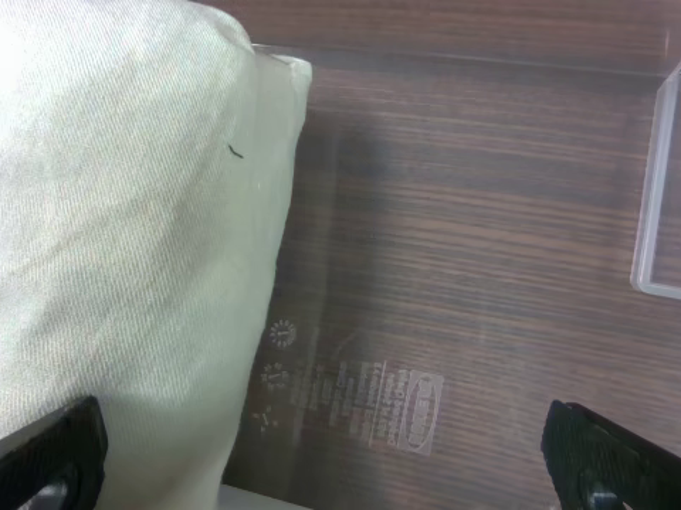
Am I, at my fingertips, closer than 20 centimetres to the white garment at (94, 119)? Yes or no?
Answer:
yes
